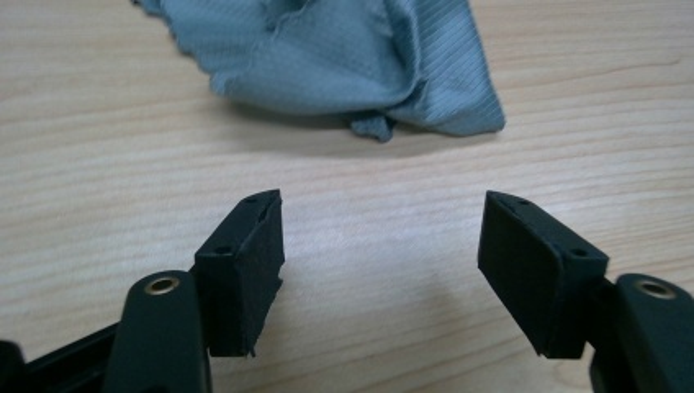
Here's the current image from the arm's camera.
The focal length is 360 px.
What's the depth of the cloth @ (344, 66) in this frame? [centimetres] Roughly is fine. 14 centimetres
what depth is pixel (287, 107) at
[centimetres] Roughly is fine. 14 centimetres
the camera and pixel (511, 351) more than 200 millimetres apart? no
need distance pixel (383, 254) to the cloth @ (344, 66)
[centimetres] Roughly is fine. 8 centimetres
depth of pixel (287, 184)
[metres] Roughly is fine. 0.13 metres
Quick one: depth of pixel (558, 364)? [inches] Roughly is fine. 4 inches
